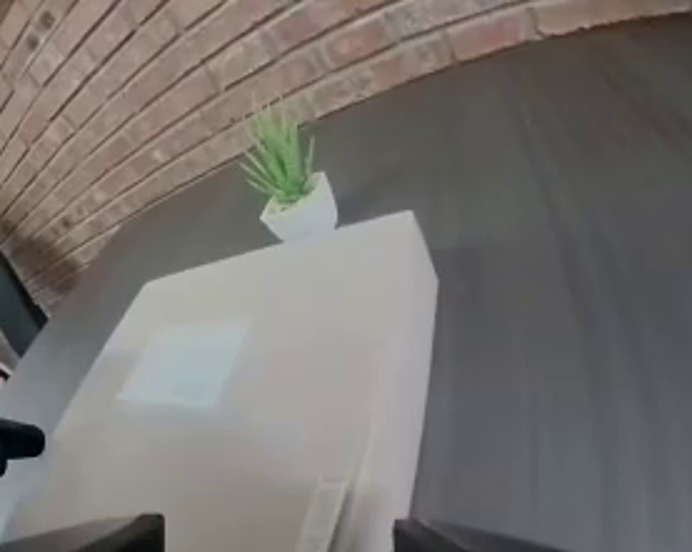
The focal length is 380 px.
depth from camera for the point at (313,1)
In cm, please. 50.7 centimeters
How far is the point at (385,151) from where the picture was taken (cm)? 43.1 centimeters
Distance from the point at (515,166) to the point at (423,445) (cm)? 24.2 centimeters
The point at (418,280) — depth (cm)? 20.9 centimeters
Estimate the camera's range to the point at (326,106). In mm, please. 623 millimeters
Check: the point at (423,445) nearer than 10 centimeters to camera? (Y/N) N
